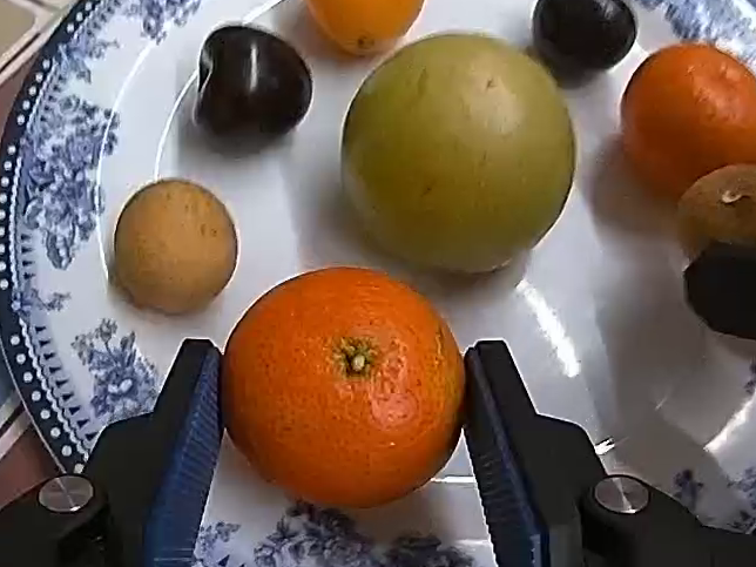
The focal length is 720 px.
Q1. In the image, which direction should the tan longan seen at (174, 245) be nudged to increase its distance from the brown longan seen at (743, 207), left or right?
A1. Left.

Q2. A mislabeled point sits on the brown longan seen at (743, 207) although it was supposed to mark the tan longan seen at (174, 245). Is the mistake an offset to the left or right?
A2. Right.

Q3. Working up from the photo's lower edge, would the brown longan seen at (743, 207) be met sooner than the orange seen at (345, 385)?
A3. No.

Q4. Turning the picture 90 degrees anticlockwise into portrait, which half would hold the blue-and-white plate seen at (69, 176), the bottom or top?
A4. Bottom.

